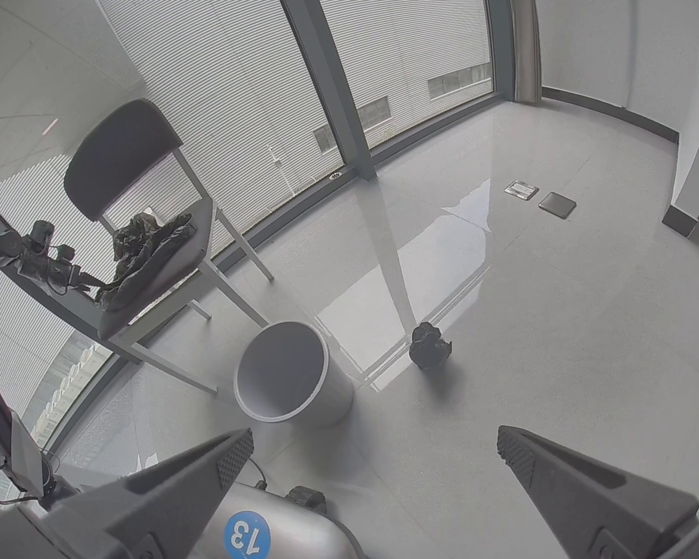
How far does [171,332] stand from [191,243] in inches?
32.40

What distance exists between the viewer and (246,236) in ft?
4.10

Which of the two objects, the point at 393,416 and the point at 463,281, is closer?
the point at 393,416

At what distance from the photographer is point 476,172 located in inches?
43.98

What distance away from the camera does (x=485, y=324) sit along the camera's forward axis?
65.8cm

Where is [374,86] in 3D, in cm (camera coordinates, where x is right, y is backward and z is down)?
(11.4, -122.3, -104.4)

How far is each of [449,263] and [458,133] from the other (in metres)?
1.09

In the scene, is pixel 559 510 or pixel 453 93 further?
pixel 453 93

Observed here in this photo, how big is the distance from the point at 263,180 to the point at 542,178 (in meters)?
1.31

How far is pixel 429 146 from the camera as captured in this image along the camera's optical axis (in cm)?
139.9

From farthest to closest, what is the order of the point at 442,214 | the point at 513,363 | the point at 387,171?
the point at 387,171 > the point at 442,214 > the point at 513,363

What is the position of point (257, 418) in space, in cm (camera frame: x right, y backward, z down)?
(-18.2, -44.7, 26.4)

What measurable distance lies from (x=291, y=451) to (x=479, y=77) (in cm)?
247.9

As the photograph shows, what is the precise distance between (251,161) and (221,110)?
26.4cm

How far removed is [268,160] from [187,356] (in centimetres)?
94.5

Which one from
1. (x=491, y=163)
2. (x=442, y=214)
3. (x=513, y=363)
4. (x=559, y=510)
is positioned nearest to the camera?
(x=559, y=510)

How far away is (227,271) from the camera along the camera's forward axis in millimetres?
1224

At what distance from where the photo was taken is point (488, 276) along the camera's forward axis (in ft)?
2.46

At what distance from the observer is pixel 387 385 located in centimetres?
64.6

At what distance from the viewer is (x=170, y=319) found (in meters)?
1.15

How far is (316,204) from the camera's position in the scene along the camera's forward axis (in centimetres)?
133.5

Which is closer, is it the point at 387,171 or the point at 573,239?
the point at 573,239

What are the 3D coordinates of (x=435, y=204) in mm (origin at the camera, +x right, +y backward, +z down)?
(359, -1045, -321)
